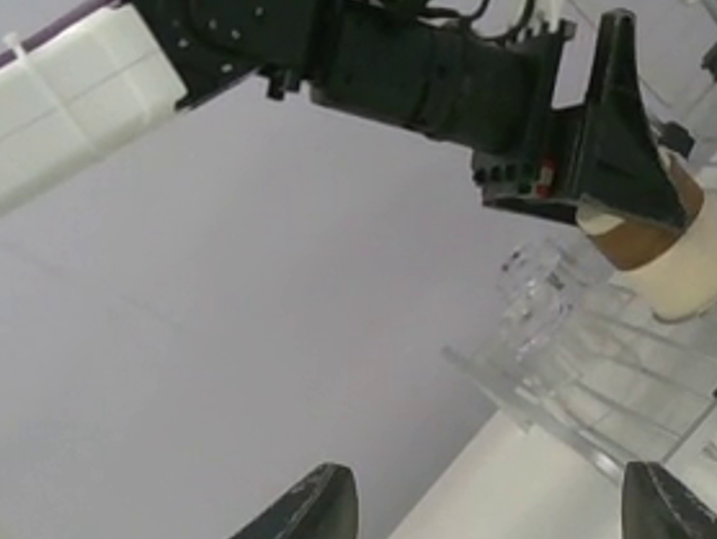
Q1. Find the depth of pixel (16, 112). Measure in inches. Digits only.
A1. 18.3

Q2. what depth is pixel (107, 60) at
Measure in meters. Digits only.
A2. 0.466

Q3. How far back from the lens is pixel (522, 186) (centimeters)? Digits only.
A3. 52.5

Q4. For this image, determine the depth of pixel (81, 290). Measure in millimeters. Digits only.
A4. 812

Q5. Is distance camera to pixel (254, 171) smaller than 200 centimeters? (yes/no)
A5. yes

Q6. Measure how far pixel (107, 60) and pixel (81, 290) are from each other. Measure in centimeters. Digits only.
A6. 37.6

